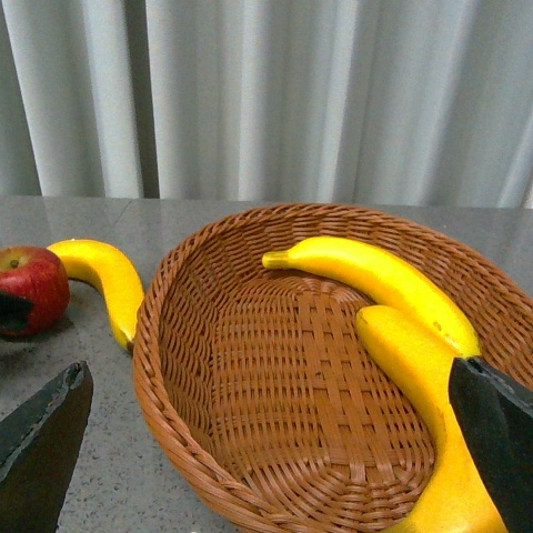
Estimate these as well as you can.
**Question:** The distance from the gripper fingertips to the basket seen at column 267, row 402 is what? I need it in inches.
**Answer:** 7.6

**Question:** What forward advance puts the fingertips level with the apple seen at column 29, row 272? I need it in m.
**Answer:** 0.211

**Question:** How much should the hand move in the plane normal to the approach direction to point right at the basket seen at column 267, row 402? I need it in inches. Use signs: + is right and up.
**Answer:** 0.8, -5.7

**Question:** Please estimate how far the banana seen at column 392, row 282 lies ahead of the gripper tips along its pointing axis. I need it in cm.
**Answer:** 22.0

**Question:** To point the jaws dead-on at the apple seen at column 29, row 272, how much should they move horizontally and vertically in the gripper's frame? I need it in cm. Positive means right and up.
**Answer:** -15.4, -9.7

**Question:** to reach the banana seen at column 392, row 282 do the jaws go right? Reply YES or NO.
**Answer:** YES.

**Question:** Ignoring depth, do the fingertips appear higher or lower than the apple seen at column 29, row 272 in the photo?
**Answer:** Lower.

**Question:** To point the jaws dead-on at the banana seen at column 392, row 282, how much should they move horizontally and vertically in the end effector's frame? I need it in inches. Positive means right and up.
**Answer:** 4.9, -4.4

